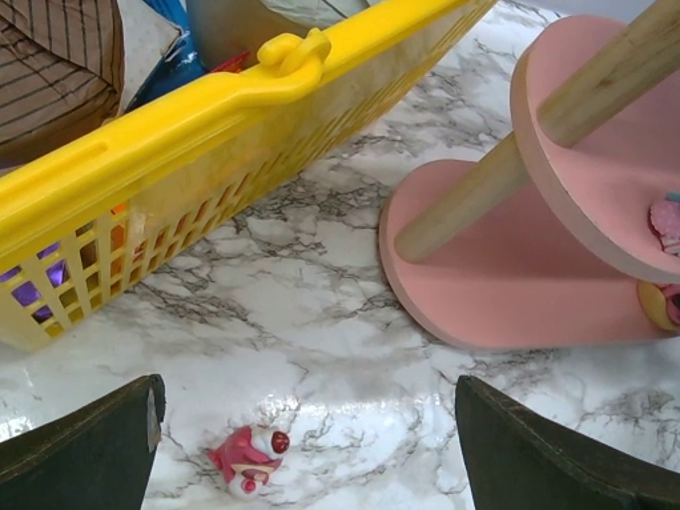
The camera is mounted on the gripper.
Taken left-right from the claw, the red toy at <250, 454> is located 1.6 inches left.
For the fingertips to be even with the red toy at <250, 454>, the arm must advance 2.3 inches.
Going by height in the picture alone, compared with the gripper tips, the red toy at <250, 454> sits lower.
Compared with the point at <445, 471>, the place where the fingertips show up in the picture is higher.
